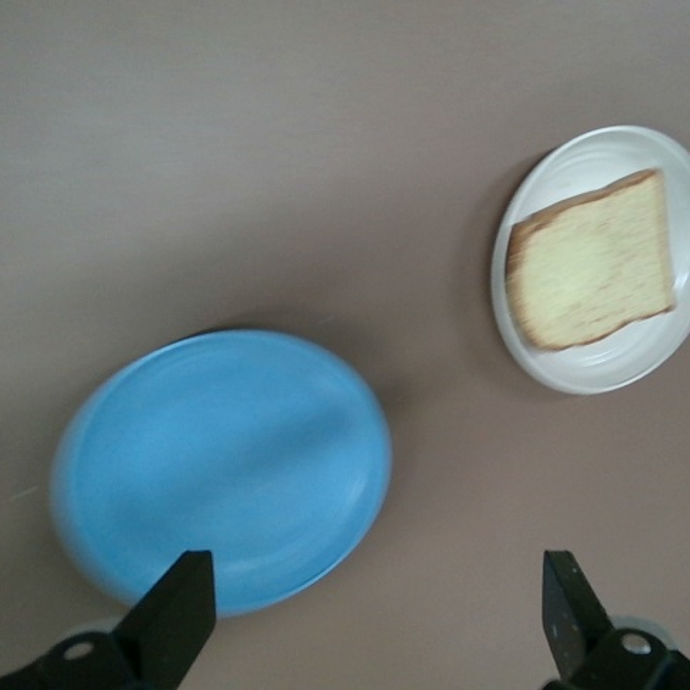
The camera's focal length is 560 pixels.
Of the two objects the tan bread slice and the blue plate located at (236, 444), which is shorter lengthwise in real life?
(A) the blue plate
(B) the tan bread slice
B

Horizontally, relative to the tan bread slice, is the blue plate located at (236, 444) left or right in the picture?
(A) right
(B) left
B

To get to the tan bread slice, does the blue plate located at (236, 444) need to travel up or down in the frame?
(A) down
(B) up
B

